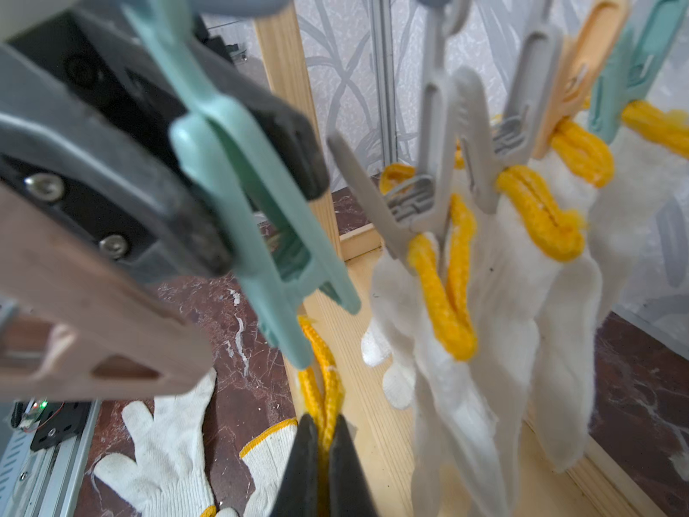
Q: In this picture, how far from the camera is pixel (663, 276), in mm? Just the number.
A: 378
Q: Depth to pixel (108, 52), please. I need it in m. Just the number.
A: 0.07
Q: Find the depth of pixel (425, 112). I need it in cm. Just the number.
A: 8
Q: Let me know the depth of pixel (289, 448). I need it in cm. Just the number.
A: 33
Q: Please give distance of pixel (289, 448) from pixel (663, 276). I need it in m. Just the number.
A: 0.48
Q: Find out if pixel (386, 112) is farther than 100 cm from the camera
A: No
